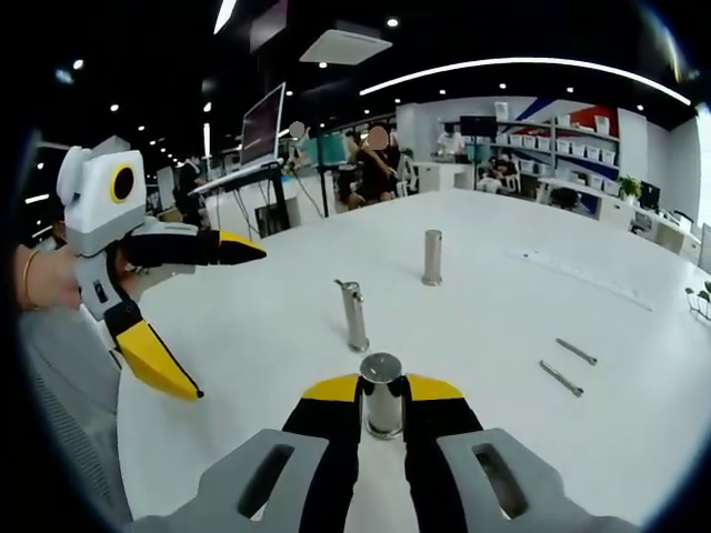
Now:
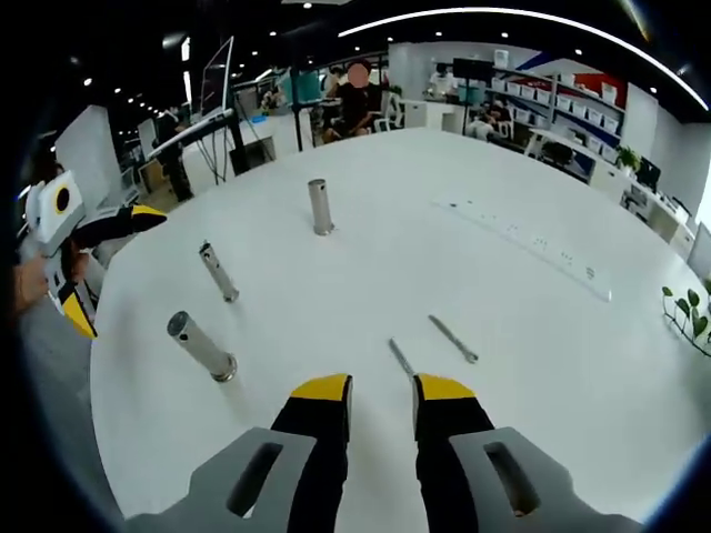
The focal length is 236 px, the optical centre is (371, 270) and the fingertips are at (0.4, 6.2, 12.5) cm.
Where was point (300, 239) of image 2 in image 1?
[412, 288]
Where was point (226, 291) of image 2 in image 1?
[357, 339]
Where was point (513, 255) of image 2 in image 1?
[583, 289]
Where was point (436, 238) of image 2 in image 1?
[527, 283]
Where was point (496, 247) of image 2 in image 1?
[569, 284]
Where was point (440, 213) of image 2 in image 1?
[518, 263]
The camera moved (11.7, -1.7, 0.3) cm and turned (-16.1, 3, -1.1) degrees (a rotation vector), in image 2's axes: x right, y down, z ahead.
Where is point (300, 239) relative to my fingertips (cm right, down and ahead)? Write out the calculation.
Same point in image 1: (412, 288)
Lens distortion: small
With the camera's turn undone = (412, 288) rotated by (16.1, -3, 1.1) degrees = (400, 222)
Shift in x = 400 − 300 = 100 px
Pixels from centre = 400 − 371 = 29 px
Depth = (focal length × move right − pixels from centre × move ahead) / shift = (236 × 11.7 − 29 × 0.3) / 100 = (2761.2 − 8.7) / 100 = 2752.5 / 100 = 27.5 cm
Right of the camera ≈ -8.6 cm
Down from the camera ≈ -3.8 cm
From the fingertips = (right, down, depth) − fingertips = (-8.6, -3.8, 27.5) − (0.4, 6.2, 12.5) = (-9.0, -10.0, 15.0) cm
Would the fingertips close on that exact spot? no
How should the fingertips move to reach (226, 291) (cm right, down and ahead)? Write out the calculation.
Same point in image 1: (357, 339)
Lens distortion: too large to triangulate
Depth by eye ≈ 19.3 cm
Right of the camera ≈ -13.8 cm
Down from the camera ≈ 2.0 cm
From the fingertips = (right, down, depth) − fingertips = (-13.8, 2.0, 19.3) − (0.4, 6.2, 12.5) = (-14.2, -4.2, 6.8) cm
Would the fingertips close on that exact spot? no
